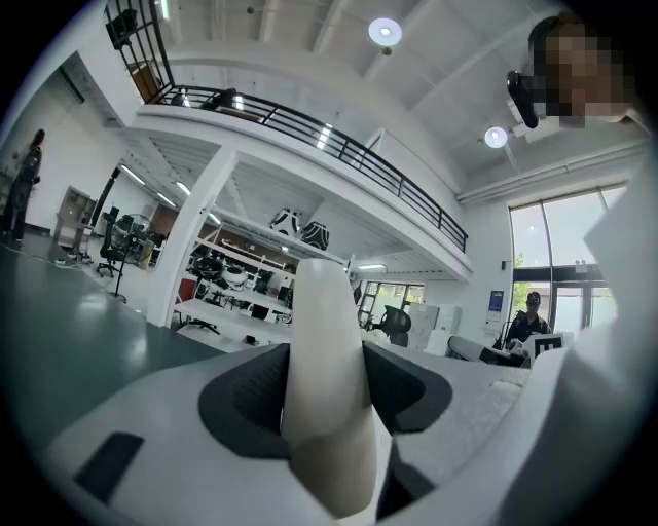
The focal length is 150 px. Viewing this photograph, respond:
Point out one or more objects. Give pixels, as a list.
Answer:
- handset (323, 390)

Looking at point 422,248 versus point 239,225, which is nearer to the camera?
point 239,225

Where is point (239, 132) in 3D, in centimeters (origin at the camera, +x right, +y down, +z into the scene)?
(-113.7, -172.3, 150.3)

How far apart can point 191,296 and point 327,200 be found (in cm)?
251.5

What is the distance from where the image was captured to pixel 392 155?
2.794 metres

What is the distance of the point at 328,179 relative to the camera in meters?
1.897

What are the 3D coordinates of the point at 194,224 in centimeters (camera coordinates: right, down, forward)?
(-147.5, -44.3, 141.4)

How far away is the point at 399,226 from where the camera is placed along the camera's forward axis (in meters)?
2.247

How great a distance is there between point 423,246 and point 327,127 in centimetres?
257.8

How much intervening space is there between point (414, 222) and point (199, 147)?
3.477 metres

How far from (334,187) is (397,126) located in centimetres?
288.3

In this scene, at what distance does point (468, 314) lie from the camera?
2.744 metres

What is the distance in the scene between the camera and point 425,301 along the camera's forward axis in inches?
154.22

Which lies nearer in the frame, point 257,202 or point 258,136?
point 258,136

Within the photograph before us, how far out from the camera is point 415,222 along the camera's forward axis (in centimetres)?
230.0

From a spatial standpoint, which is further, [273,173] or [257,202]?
[257,202]

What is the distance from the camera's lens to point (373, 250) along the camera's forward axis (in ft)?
12.846

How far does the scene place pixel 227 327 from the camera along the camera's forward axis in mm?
1587
